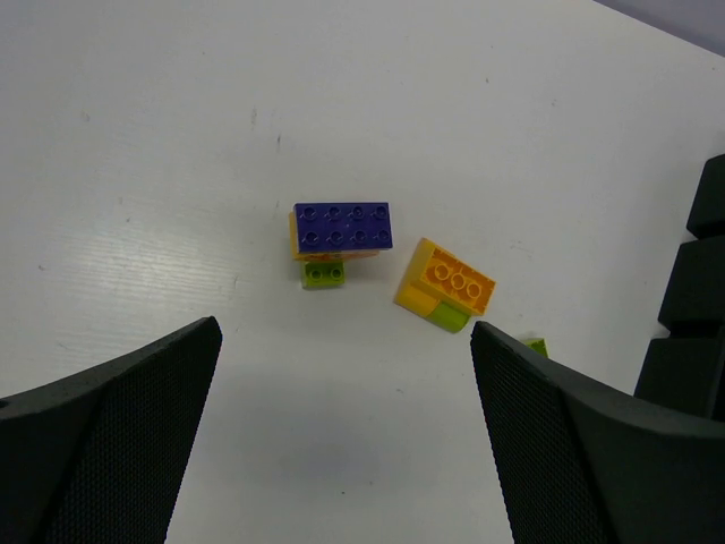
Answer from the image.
* **width (the blue-purple lego):** 3.1cm
* **the blue-purple lego estimated length:** 6.2cm
* **the orange-yellow brick at pixel (436, 277) / the lime green brick at pixel (318, 274) distance:** 9.3cm
* **closer to viewer the blue-purple lego vs the lime green brick at pixel (318, 274):** the blue-purple lego
